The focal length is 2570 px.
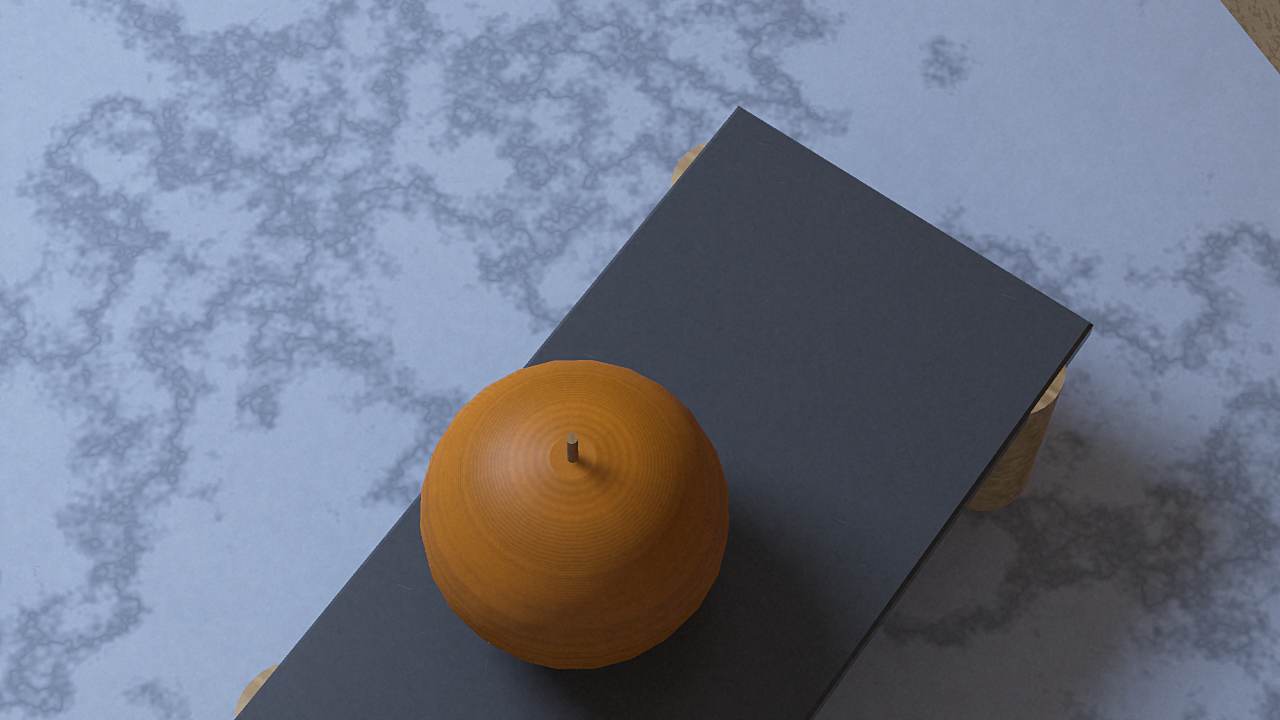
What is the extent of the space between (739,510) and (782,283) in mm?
62

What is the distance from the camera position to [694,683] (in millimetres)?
598

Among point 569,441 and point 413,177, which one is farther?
point 413,177

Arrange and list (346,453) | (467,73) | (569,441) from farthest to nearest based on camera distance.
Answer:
(467,73)
(346,453)
(569,441)

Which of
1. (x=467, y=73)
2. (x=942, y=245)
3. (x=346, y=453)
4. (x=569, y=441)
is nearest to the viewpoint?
(x=569, y=441)

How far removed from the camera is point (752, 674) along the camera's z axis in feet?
1.965

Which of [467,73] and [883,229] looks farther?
[467,73]

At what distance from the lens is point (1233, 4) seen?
2.458ft

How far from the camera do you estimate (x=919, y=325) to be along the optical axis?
638mm

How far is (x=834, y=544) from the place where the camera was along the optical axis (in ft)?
2.011

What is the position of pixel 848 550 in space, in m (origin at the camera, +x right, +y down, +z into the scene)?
(0.050, 0.045, 0.612)

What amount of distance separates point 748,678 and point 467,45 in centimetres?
23.4

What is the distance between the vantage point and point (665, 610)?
1.841ft

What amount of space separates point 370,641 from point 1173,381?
0.239 metres

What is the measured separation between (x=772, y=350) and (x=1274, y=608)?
15.4 centimetres

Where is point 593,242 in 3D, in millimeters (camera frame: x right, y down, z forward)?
(-13, -33, 719)

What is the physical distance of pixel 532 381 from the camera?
1.861 feet

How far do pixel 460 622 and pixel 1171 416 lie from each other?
213 millimetres

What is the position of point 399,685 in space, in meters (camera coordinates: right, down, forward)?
(-0.056, 0.076, 0.597)

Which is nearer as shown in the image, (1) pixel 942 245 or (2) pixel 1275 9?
(1) pixel 942 245

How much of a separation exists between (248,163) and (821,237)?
7.00 inches

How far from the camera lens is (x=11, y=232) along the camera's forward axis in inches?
28.29

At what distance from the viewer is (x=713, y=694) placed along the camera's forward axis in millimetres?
597
